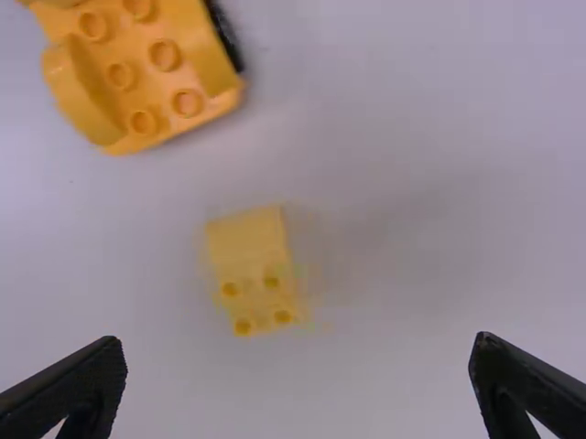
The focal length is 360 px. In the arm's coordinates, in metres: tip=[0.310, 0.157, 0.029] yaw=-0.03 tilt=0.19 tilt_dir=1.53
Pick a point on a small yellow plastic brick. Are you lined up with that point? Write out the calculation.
Small yellow plastic brick: pixel (249, 269)
Spot straight below the gripper: (296, 281)
Gap right in the image ~ -0.018 m
Gap up in the image ~ 0.005 m
Image right, in the arm's axes = (cos(yaw), sin(yaw)) = (cos(-0.03), sin(-0.03)) = (1.000, -0.030)
Image up, in the arm's axes = (-sin(yaw), cos(yaw)) = (0.030, 1.000)
Move = gap right * image right + gap up * image up = -0.018 * (1.000, -0.030) + 0.005 * (0.030, 1.000) = (-0.018, 0.006) m
New position = tip + move = (0.310, 0.157) + (-0.018, 0.006) = (0.292, 0.163) m
Length of the move = sqrt((-0.018)**2 + 0.006**2) = 0.019 m
Lined up (within 0.02 m)? 0.019 < 0.02, so yes
